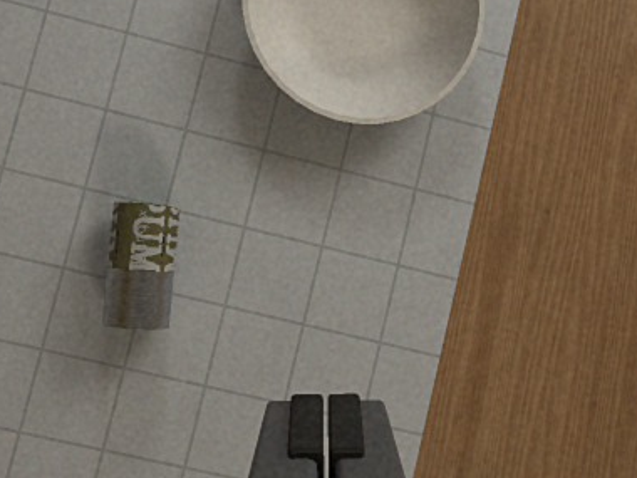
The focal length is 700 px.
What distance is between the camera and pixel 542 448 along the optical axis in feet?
1.297

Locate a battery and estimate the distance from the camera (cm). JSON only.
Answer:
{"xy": [141, 267], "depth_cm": 33.9}

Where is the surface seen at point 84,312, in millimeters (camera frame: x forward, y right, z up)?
(368, -122, -38)

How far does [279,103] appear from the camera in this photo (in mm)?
380

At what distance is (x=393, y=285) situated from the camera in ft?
1.267

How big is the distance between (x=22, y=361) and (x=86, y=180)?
0.099 metres

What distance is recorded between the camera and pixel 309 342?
381 millimetres

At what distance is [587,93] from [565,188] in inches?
2.24

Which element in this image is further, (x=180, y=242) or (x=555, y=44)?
(x=555, y=44)

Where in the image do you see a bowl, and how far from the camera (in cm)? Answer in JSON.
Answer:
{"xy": [362, 4], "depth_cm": 38.2}

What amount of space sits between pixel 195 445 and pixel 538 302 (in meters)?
0.203

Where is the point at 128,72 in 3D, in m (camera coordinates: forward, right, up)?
(0.372, -0.102, 0.089)

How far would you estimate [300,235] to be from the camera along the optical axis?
38.1 centimetres

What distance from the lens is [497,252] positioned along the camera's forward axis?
0.394 meters

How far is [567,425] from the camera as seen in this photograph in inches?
15.64

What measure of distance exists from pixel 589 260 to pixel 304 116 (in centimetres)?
18.0

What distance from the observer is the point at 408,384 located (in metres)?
0.386
